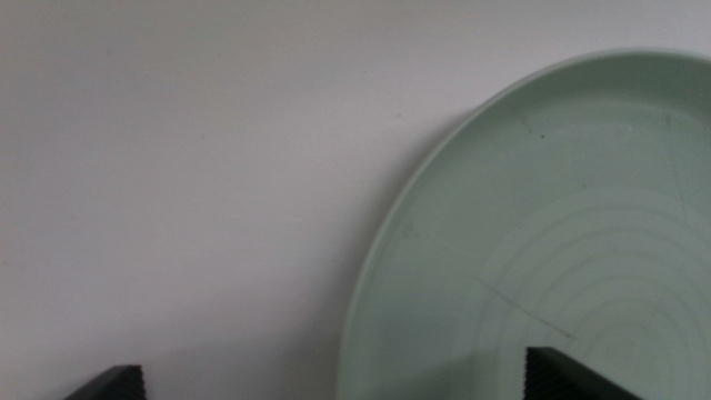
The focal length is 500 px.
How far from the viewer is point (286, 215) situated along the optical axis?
0.124 metres

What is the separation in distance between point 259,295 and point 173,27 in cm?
6.7

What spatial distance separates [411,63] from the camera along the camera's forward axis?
128 mm

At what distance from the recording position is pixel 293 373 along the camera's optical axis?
4.91 inches

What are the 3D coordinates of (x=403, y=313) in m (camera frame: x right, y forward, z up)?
(0.011, 0.128, -0.028)

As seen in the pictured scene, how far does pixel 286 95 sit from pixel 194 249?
0.043 metres

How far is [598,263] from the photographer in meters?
0.134

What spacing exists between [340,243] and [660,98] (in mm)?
94

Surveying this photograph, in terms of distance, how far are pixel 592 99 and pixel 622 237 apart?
0.037 meters

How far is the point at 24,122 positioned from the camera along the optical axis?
11.5 centimetres

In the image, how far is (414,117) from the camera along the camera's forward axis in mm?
128

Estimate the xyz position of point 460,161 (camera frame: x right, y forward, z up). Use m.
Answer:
(0.025, 0.128, 0.011)

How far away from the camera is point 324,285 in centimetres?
12.6

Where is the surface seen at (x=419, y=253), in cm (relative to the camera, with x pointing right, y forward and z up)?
(1.5, 12.8, -1.3)

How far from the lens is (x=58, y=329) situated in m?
0.116

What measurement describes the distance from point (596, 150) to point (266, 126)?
3.38 inches

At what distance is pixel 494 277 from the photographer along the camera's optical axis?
0.428ft
